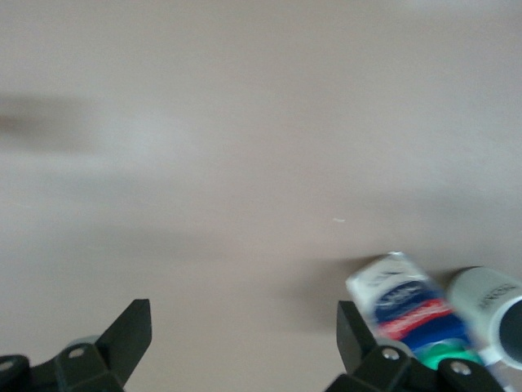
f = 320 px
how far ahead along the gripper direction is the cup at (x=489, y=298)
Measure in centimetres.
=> About 17.2 cm
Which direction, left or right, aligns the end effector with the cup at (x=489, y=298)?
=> Right
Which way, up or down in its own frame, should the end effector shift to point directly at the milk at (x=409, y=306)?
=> Down
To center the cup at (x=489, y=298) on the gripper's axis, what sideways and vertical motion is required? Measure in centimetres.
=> Right by 25.6 cm, down by 6.1 cm
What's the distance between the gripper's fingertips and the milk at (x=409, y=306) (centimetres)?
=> About 20.6 cm
